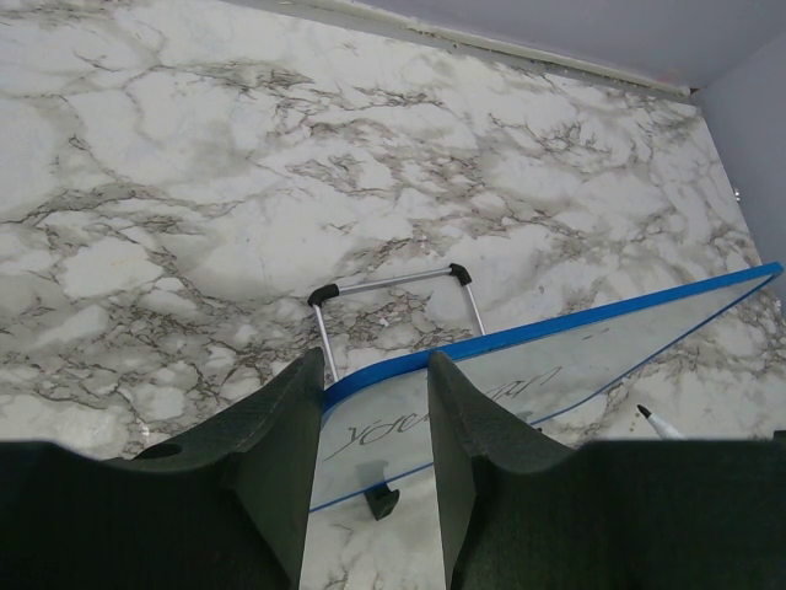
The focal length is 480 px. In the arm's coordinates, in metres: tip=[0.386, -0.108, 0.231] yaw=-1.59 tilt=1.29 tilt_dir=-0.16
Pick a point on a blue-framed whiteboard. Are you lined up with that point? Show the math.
Blue-framed whiteboard: pixel (388, 406)
Going straight down, the gripper lands at: (374, 362)
Error right in the image ≈ 0.018 m
Error up in the image ≈ -0.009 m
Image right, in the arm's axes = (cos(yaw), sin(yaw)) = (cos(-1.59), sin(-1.59)) = (-0.019, -1.000)
Image up, in the arm's axes = (-sin(yaw), cos(yaw)) = (1.000, -0.019)
Move = error right · image right + error up · image up = 0.018 · (-0.019, -1.000) + (-0.009) · (1.000, -0.019) = (-0.009, -0.018) m
New position = tip + move = (0.386, -0.108) + (-0.009, -0.018) = (0.377, -0.126) m
Distance to move = √((-0.009)² + (-0.018)²) = 0.02012 m
Lined up (within 0.02 m)? 0.02012 ≥ 0.02, so no
